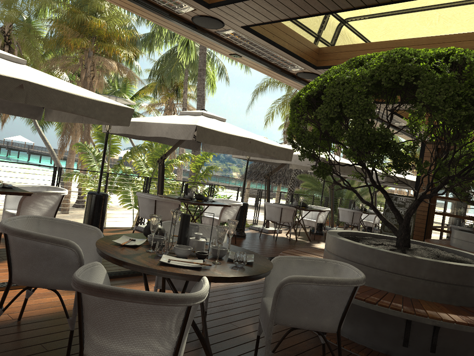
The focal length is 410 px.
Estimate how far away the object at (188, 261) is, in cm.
236.3
